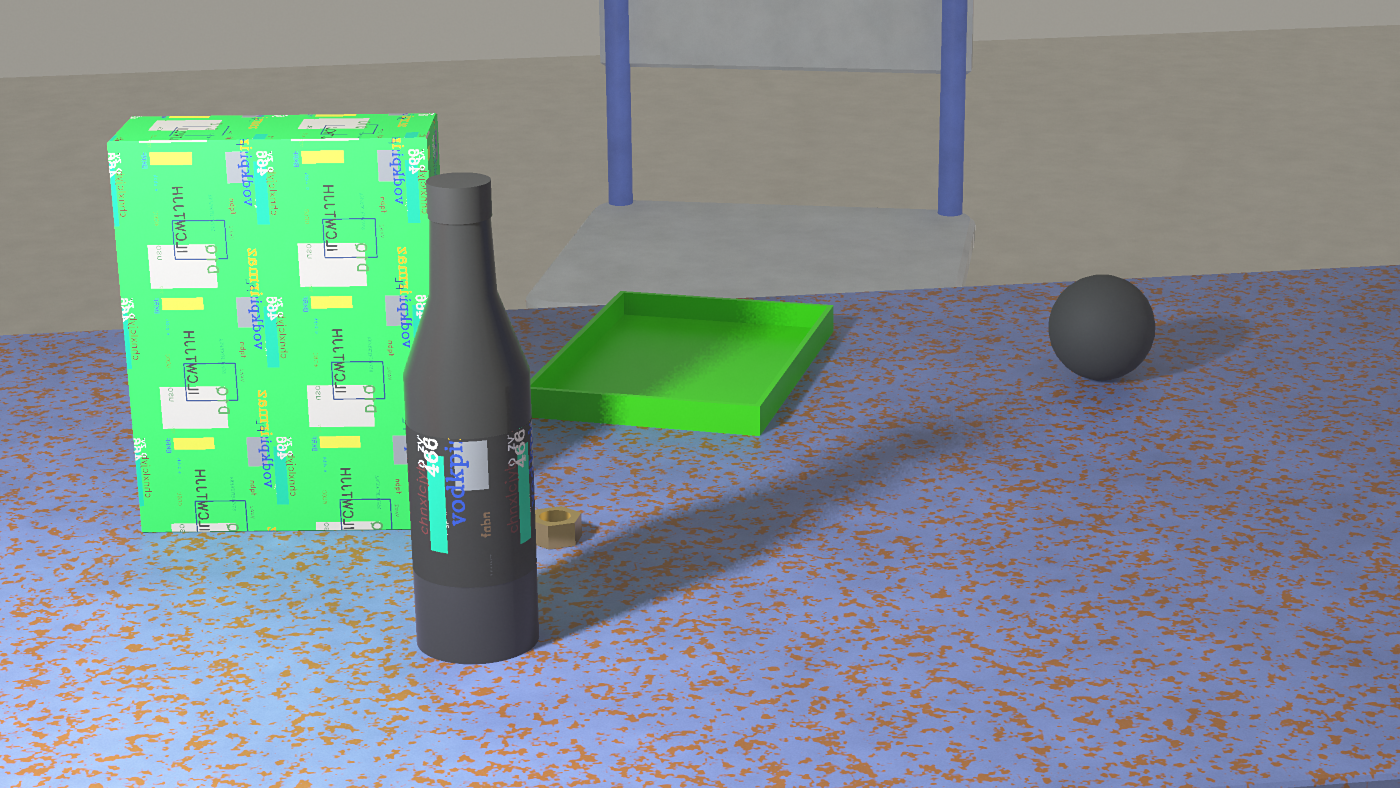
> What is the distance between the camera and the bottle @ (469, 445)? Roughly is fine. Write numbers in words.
one hundred seventeen centimetres
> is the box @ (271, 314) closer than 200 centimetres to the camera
yes
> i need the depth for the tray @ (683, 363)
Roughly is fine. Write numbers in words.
one hundred sixty-three centimetres
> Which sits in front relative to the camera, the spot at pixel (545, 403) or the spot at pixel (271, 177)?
the spot at pixel (271, 177)
